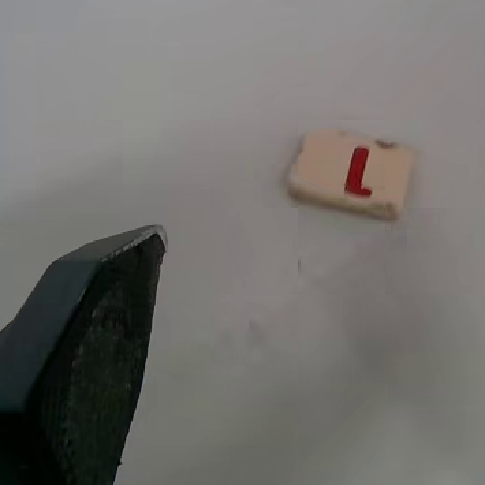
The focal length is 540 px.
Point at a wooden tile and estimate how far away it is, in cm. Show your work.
Pixel: (344, 171)
Endpoints: (297, 159), (407, 185)
Span in the image = √((407 - 297)² + (185 - 159)²) = 113 px
Real span ≈ 3.5 cm
Distance = focal length × real span / span in the image = 540 × 3.5 / 113 = 16.7 cm
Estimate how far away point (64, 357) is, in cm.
6.0
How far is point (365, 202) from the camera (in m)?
0.159
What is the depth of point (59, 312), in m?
0.064
